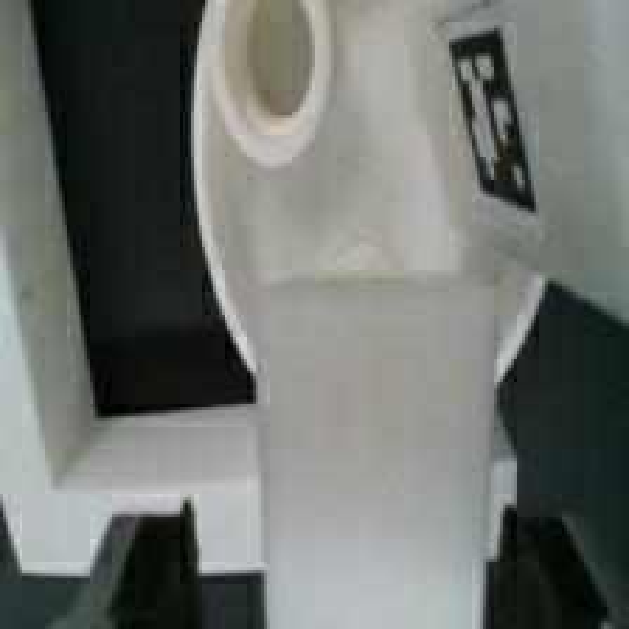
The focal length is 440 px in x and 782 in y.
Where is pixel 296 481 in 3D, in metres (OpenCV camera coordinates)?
(-0.004, 0.015, 0.069)

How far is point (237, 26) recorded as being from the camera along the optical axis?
0.419 feet

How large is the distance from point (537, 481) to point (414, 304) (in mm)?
134

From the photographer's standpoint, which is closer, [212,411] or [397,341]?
[397,341]

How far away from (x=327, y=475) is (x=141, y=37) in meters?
0.118

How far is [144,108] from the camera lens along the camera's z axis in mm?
152

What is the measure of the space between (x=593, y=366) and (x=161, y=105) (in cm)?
16.1

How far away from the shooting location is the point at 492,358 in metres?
0.064

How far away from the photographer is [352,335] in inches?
2.51

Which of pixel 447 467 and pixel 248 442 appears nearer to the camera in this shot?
pixel 447 467

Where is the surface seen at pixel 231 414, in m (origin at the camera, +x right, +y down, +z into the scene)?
(-0.033, 0.022, 0.168)

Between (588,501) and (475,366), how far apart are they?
5.48 inches

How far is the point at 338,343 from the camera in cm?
6.4

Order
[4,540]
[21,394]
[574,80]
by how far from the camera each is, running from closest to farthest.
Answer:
[574,80], [21,394], [4,540]

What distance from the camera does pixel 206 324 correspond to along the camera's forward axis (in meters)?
0.166

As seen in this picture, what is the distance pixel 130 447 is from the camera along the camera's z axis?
163 millimetres

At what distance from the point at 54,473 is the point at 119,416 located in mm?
28

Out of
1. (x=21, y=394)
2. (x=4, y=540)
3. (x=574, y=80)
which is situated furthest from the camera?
(x=4, y=540)

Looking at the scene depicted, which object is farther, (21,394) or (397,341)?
(21,394)

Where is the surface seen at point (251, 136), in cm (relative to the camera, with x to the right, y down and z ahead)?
(-1.9, -2.7, 12.3)

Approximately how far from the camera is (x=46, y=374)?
15.0 cm

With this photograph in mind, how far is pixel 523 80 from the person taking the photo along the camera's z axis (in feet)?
0.236
